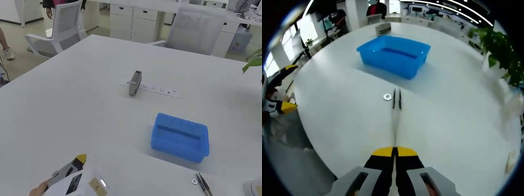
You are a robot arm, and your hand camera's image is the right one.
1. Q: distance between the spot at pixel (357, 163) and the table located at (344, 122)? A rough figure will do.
About 81 mm
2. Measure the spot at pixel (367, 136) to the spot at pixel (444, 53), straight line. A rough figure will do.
About 388 mm
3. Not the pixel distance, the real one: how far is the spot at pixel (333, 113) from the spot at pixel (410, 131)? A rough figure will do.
About 163 mm
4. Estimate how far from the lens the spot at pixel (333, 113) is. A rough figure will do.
About 156 mm
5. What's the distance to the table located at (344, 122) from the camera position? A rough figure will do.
About 146 mm
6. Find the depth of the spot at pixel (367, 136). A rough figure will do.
About 135 mm
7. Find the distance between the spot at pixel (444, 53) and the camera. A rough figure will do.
About 269 mm
